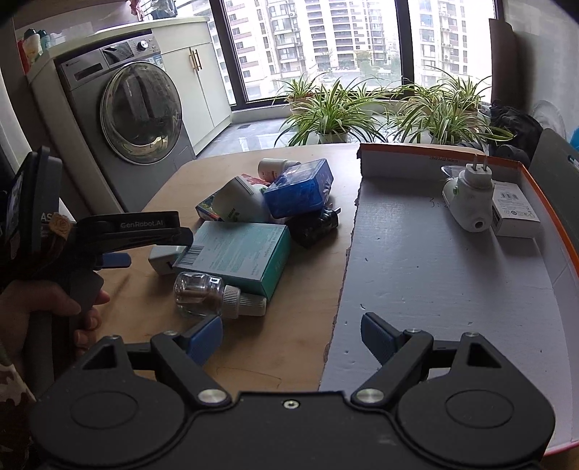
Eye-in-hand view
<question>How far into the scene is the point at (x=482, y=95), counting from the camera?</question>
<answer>113.5 cm</answer>
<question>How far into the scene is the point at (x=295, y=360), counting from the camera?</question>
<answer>19.1 cm</answer>
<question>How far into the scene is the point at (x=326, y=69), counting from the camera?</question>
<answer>150.2 cm</answer>
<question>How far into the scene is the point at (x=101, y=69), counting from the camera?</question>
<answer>66.6 cm</answer>
